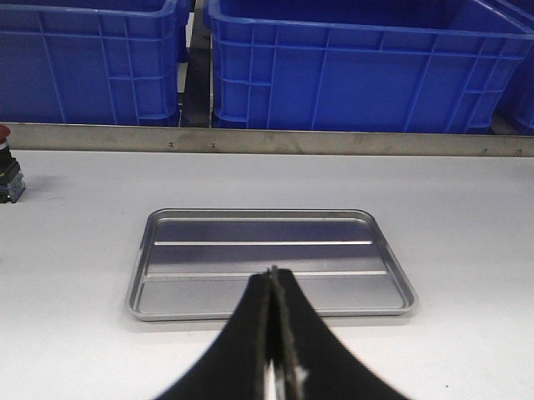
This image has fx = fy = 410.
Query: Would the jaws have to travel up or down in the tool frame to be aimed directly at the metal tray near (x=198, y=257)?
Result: Move the gripper down.
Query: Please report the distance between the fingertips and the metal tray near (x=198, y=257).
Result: The gap is 278mm.
